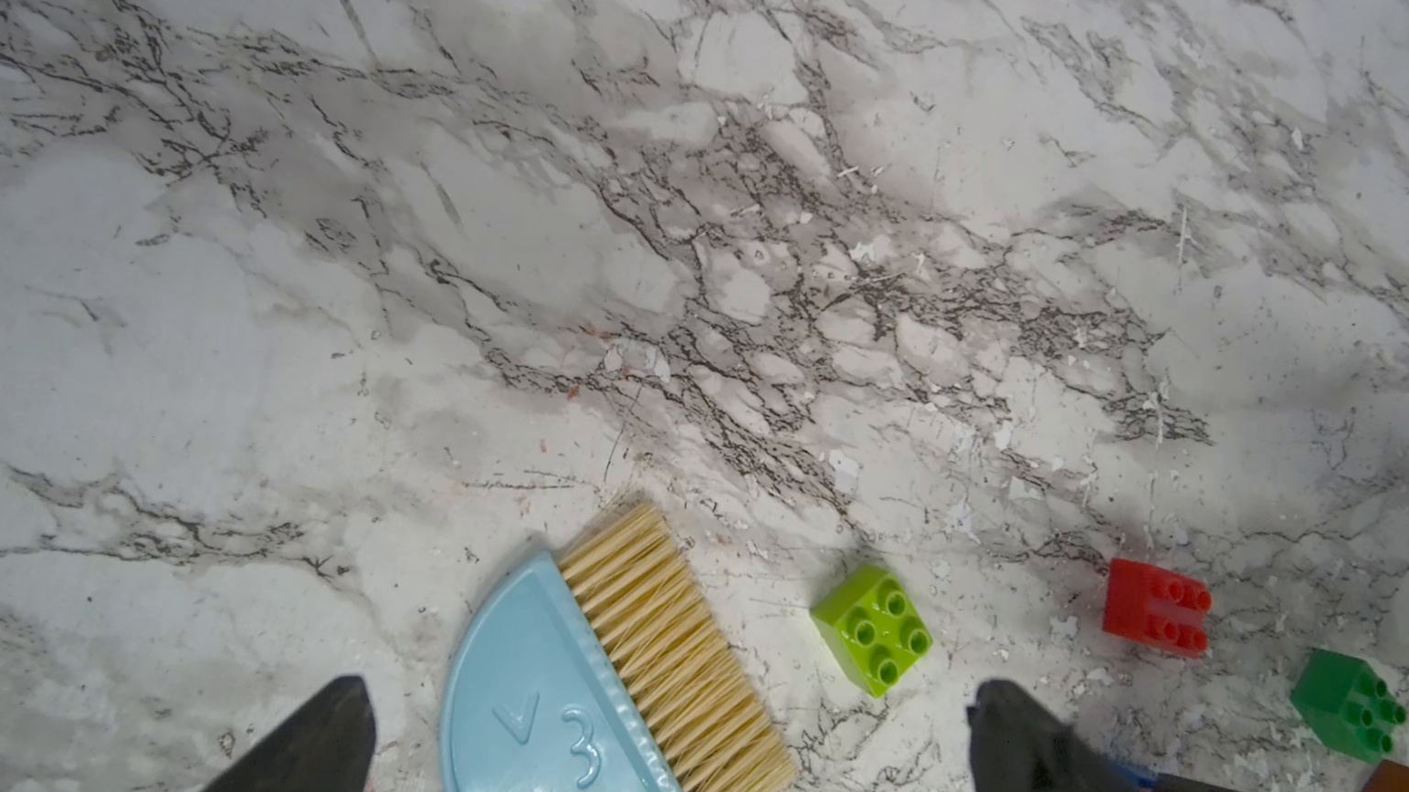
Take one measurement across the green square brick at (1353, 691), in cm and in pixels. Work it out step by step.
True size ≈ 4.4 cm
Edge pixels: (1330, 749), (1367, 661)
Size in the image = √((1367 - 1330)² + (749 - 661)²) = 95 px
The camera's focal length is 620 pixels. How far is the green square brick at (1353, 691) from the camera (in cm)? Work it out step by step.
Distance = focal length · true size / size in the image = 620 · 4.4 / 95 = 28.7 cm
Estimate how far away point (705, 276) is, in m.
0.253
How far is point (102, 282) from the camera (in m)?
0.202
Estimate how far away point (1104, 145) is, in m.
0.313
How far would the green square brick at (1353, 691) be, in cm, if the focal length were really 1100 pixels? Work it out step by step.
Distance = focal length · true size / size in the image = 1100 · 4.4 / 95 = 50.9 cm
